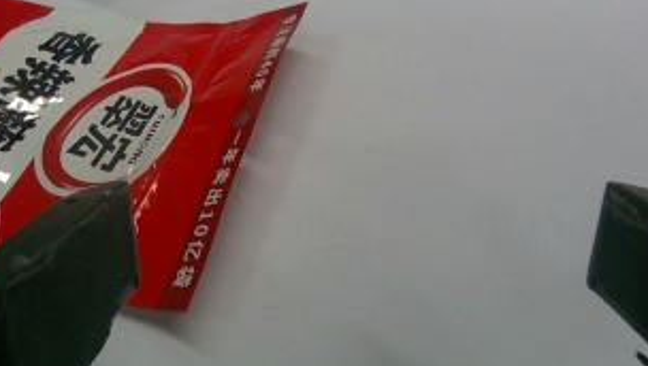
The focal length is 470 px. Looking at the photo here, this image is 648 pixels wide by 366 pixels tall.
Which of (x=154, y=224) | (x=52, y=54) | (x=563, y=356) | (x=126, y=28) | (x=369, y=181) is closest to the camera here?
(x=563, y=356)

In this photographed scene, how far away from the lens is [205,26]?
25.7 cm

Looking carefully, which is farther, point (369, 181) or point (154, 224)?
point (369, 181)

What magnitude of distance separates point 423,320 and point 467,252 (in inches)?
1.28

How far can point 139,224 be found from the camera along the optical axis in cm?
17.5

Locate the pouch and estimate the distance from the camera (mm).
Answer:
(73, 128), 213 mm

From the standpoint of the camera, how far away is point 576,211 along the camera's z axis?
0.18 metres

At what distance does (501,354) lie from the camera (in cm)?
15.1

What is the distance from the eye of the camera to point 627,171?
0.636 ft

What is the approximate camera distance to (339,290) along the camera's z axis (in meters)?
0.17

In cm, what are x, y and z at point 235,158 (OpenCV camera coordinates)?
(-3.3, -0.9, 17.5)

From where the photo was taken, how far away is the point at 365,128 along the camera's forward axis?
0.698ft

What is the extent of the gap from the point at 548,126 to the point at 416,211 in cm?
7.9

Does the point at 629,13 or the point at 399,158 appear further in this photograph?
the point at 629,13

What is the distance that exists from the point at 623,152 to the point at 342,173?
0.12m

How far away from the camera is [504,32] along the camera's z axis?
9.96 inches

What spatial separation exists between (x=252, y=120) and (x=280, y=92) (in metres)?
0.05

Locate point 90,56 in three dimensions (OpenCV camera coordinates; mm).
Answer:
(-123, -67, 241)
